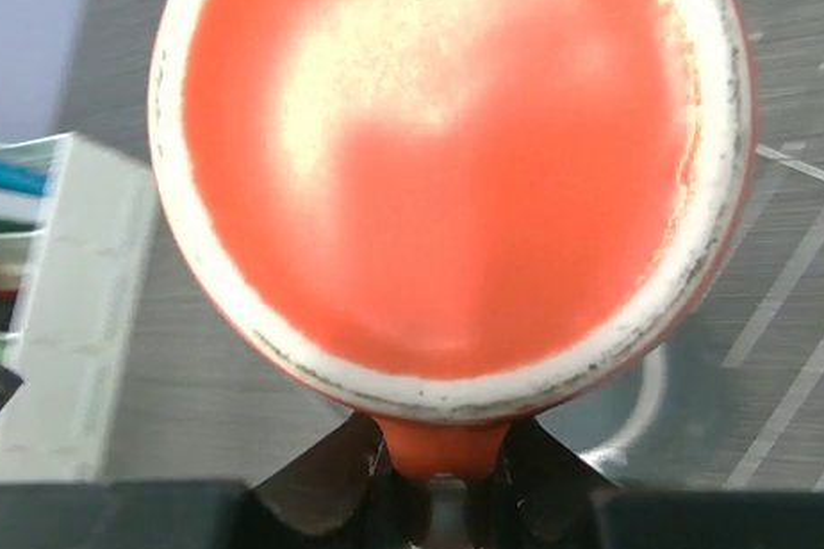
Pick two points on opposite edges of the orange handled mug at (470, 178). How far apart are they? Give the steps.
Physical size ≈ 6.8 cm
Opposite edges: (157, 178), (748, 178)
Size in pixels = 748 − 157 = 591 px
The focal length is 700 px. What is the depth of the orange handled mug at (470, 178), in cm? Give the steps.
Depth = focal length × physical size / size in pixels = 700 × 6.8 / 591 = 8.1 cm
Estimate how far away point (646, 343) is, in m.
0.078
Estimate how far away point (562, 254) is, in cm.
7.8
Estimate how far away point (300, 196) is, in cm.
8.1
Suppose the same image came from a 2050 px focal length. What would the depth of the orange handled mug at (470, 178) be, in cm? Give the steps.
Depth = focal length × physical size / size in pixels = 2050 × 6.8 / 591 = 23.6 cm
